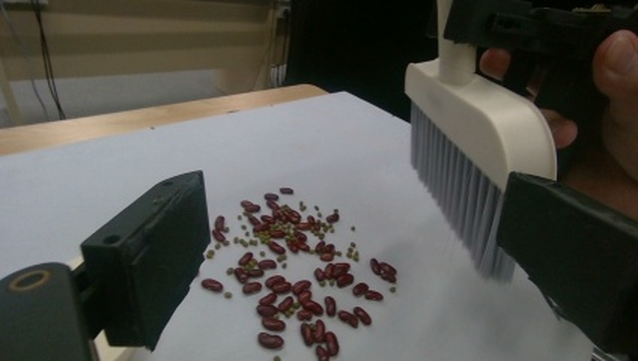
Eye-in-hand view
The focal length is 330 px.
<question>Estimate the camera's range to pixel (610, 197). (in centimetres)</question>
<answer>The camera is 20.5 cm from pixel (610, 197).</answer>
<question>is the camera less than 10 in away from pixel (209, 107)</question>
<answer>no</answer>
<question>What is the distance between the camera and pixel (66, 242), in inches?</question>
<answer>Depth: 10.2 in.</answer>
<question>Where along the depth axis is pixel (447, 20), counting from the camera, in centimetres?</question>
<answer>I'd say 16.8 cm.</answer>
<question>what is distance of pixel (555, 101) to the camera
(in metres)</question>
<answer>0.185 m or so.</answer>
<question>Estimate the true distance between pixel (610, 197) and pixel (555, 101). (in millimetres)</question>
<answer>The distance is about 78 mm.</answer>
